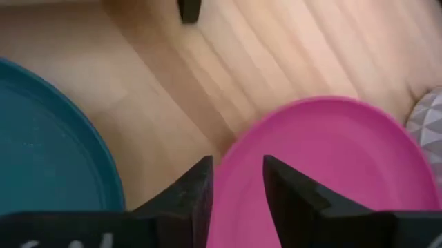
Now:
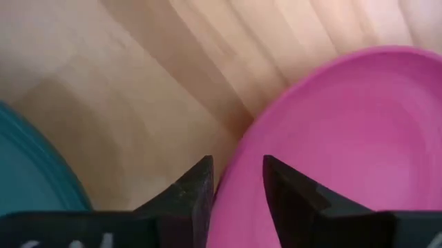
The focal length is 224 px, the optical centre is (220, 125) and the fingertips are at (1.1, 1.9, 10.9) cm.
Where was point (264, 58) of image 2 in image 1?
[248, 103]
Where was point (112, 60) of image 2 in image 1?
[149, 101]
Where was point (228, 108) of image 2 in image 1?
[221, 136]
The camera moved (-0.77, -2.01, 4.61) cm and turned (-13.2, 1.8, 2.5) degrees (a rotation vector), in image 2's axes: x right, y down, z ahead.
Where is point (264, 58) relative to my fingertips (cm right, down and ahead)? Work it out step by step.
In image 1: (248, 103)
Lens distortion: small
Corrected for the turn = (248, 103) rotated by (13.2, -1.8, -2.5) degrees = (240, 48)
Disparity in x = 240 − 264 = -24 px
Pixels from centre = 240 − 220 = 20 px
Depth = (focal length × move right − pixels from centre × move ahead) / disparity = (224 × (-0.77) − 20 × 4.61) / (-24) = (-172.48 − 92.2) / (-24) = -264.68 / (-24) = 11.0 cm
Right of the camera = (x − centre x) × depth / focal length = (264 − 220) × 11.0 / 224 = 2.2 cm
Down from the camera = (y − centre y) × depth / focal length = (58 − 125) × 11.0 / 224 = -3.3 cm
Offset = (right, down, depth) − fingertips = (2.2, -3.3, 11.0) − (1.1, 1.9, 10.9) = (1.1, -5.2, 0.1) cm
Between the fingers? no
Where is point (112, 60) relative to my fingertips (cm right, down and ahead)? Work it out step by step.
In image 1: (149, 101)
Lens distortion: small
Corrected for the turn = (149, 101) rotated by (13.2, -1.8, -2.5) degrees = (135, 50)
Disparity in x = 135 − 112 = 23 px
Pixels from centre = 135 − 220 = -85 px
Depth = (focal length × move right − pixels from centre × move ahead) / disparity = (224 × (-0.77) − (-85) × 4.61) / 23 = (-172.48 − (-391.85)) / 23 = 219.37 / 23 = 9.5 cm
Right of the camera = (x − centre x) × depth / focal length = (112 − 220) × 9.5 / 224 = -4.6 cm
Down from the camera = (y − centre y) × depth / focal length = (60 − 125) × 9.5 / 224 = -2.8 cm
Offset = (right, down, depth) − fingertips = (-4.6, -2.8, 9.5) − (1.1, 1.9, 10.9) = (-5.7, -4.7, -1.4) cm
Between the fingers? no
